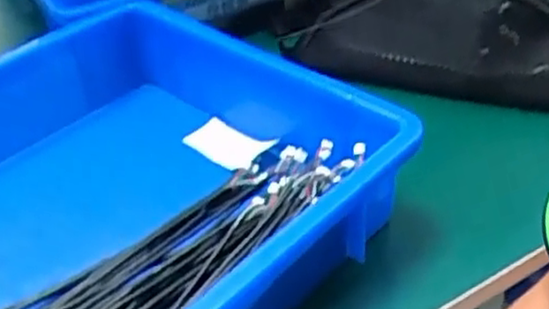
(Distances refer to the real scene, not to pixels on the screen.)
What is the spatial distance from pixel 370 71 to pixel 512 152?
0.144 meters

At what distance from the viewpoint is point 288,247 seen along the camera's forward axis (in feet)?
1.140

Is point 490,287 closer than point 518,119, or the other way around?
point 490,287

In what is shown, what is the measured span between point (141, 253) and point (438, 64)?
0.886ft

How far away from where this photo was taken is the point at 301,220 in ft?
1.171

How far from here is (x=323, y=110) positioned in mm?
464

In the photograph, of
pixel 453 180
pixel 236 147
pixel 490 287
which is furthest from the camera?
pixel 236 147

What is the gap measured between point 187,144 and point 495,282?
0.806 ft

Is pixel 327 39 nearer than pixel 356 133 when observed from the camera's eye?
No

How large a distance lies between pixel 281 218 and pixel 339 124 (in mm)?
90

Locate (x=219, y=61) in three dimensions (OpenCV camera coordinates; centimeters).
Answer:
(-4.1, -7.0, 52.4)

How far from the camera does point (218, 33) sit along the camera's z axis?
1.677ft

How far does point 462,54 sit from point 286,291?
27.7 cm

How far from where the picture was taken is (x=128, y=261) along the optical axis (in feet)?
1.390

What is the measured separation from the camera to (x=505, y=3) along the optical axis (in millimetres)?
530

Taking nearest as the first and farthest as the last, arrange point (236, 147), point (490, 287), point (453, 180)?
point (490, 287) < point (453, 180) < point (236, 147)

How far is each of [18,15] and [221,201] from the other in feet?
1.827

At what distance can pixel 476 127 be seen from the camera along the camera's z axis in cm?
52.2

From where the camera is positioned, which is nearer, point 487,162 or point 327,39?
point 487,162

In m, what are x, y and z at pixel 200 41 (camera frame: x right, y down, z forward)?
(-0.056, -0.086, 0.529)

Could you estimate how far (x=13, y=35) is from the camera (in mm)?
888

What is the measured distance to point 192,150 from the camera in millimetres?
532

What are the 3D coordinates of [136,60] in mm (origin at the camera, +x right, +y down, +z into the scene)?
(-115, -78, 588)
